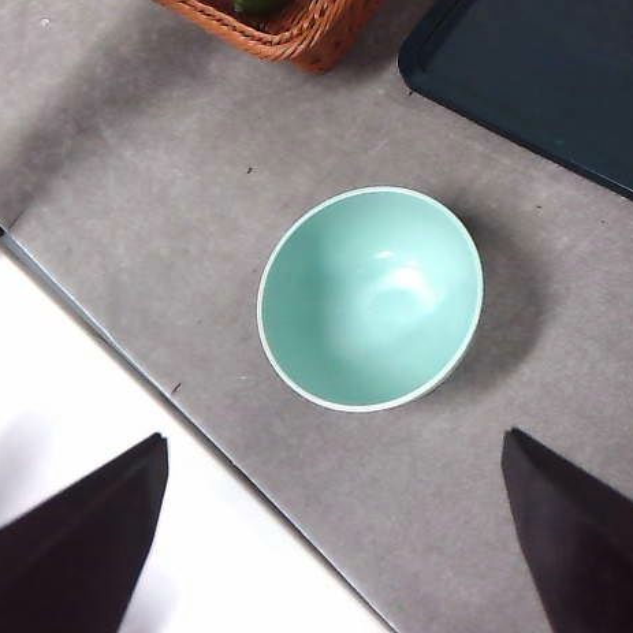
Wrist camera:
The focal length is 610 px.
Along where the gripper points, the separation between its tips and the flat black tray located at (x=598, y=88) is 27.4 cm.
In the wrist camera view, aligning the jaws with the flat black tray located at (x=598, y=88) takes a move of 15.2 cm to the right and 5.8 cm up.
